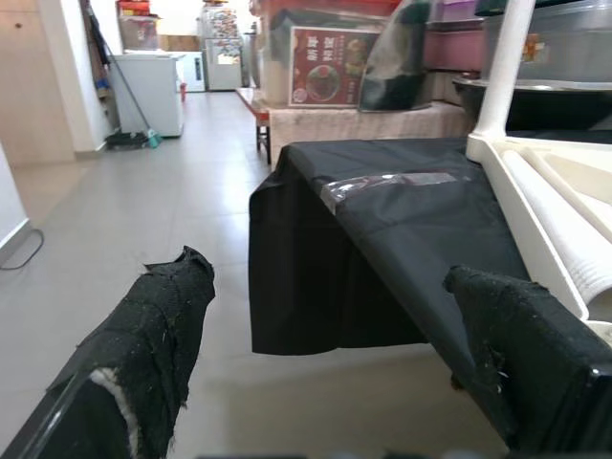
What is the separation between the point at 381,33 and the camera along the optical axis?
88.1 centimetres

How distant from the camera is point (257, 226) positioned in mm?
693

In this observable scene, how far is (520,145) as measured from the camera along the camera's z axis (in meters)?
0.48

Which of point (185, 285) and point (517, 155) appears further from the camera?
point (517, 155)

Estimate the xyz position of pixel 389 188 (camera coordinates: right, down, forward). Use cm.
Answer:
(8.0, -4.1, 40.5)

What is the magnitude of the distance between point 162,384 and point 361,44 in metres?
0.94

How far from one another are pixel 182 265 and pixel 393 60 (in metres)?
0.93

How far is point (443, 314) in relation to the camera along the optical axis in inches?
8.82

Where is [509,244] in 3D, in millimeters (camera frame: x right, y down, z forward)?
(153, 12, 304)

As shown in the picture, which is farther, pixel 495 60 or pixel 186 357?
pixel 495 60

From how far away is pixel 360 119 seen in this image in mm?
930

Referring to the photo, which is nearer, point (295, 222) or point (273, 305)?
point (295, 222)

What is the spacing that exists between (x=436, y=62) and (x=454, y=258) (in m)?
0.87

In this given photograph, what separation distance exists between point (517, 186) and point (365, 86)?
2.050 feet

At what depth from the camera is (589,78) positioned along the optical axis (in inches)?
26.14

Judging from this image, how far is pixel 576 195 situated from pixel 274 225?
444mm

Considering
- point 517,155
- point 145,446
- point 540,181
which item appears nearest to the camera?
point 145,446

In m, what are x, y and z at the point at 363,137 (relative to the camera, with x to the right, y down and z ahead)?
(0.126, -0.220, 0.949)

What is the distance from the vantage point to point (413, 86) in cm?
96.2

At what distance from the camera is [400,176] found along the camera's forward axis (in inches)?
17.37

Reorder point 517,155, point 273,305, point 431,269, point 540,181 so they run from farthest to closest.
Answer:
point 273,305 → point 517,155 → point 540,181 → point 431,269

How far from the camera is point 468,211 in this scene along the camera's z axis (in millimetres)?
357
